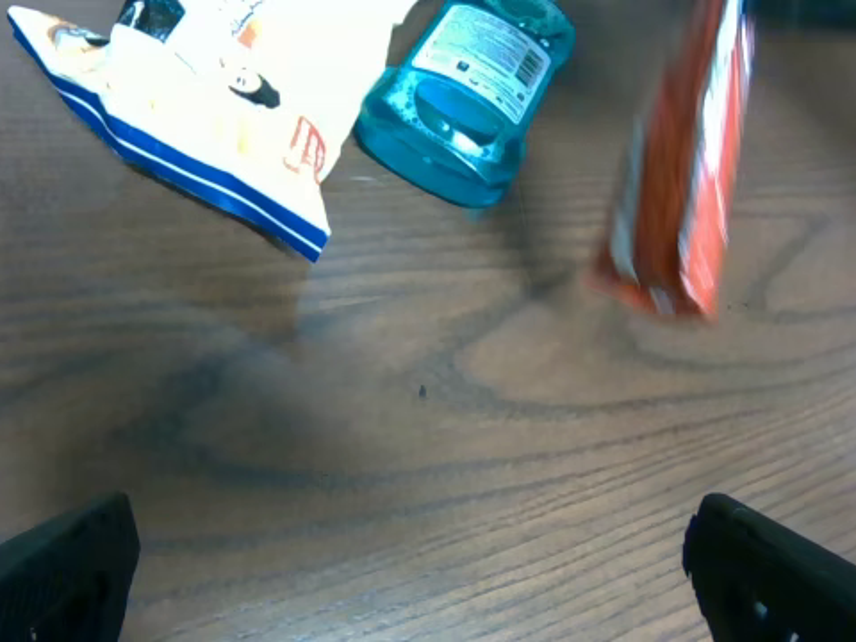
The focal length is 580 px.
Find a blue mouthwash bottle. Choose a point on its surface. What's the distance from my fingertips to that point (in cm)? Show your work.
Where the fingertips would meet: at (404, 527), depth ≈ 9.5 cm
Blue mouthwash bottle: at (450, 106), depth ≈ 25.9 cm
Forward = object depth - fingertip depth = 25.9 - 9.5 = 16.4 cm
Right of the fingertips ≈ 1.9 cm
Down from the fingertips ≈ -13.1 cm
Distance = sqrt(forward^2 + right^2 + down^2) = sqrt(16.4^2 + 1.9^2 + (-13.1)^2) = 21.1 cm
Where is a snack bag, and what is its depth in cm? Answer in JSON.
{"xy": [220, 86], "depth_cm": 20.4}
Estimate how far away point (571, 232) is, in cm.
29.5
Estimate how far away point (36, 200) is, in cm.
22.0
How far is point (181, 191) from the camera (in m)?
0.24
